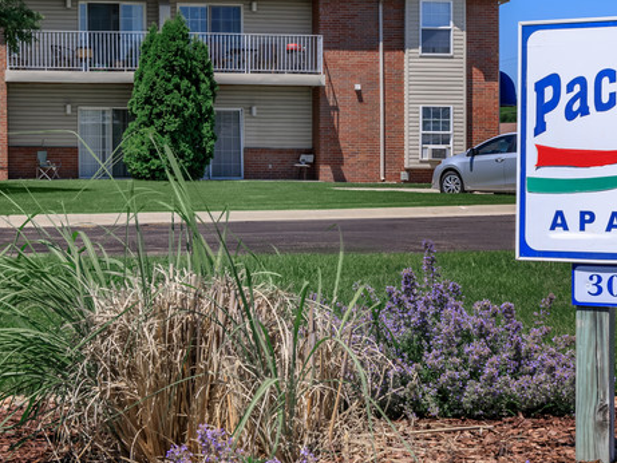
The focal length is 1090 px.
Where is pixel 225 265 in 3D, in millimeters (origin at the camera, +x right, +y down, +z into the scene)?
(-306, 126, 4008)

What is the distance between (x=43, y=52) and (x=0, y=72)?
1.38m

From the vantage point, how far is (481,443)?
13.4ft

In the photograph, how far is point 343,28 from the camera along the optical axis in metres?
33.9

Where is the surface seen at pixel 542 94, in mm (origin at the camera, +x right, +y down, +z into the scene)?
(819, -486, 3998)

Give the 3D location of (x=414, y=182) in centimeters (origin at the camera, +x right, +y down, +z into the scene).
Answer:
(317, -149, 3396)

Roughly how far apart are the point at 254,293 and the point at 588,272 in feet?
3.80

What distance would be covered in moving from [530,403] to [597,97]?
1355 mm

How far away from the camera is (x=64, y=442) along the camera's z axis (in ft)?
12.3

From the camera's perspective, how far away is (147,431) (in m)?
3.65

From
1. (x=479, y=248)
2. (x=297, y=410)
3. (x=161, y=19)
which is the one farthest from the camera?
(x=161, y=19)

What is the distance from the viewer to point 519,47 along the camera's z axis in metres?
4.05

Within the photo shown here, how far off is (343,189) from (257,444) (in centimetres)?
2232

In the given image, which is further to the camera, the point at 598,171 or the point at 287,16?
the point at 287,16

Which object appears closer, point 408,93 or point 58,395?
point 58,395

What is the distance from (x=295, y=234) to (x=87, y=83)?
19.9 metres

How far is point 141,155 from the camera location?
27.6m

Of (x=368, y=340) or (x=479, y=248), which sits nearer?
(x=368, y=340)

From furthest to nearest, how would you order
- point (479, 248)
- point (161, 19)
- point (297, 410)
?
point (161, 19) > point (479, 248) > point (297, 410)

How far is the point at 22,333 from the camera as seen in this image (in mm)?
3600

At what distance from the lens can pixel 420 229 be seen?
597 inches

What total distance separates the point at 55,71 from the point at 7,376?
28.7 m

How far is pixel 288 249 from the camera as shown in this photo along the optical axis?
1183 cm
